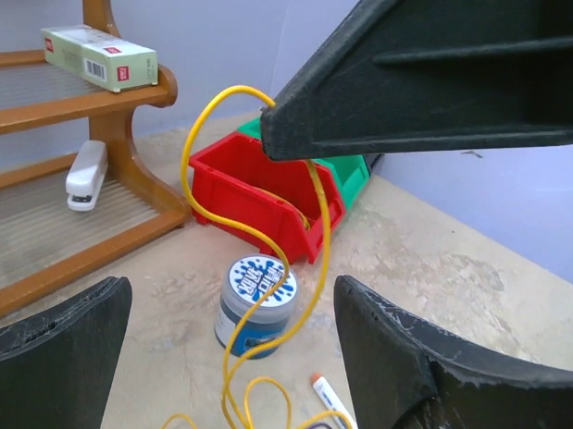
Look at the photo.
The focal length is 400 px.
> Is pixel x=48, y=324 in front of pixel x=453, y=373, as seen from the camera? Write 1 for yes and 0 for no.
0
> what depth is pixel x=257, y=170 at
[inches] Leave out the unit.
21.5
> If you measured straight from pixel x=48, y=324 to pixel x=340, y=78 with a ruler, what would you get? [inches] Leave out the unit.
3.7
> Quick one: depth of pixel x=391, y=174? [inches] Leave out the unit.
28.0
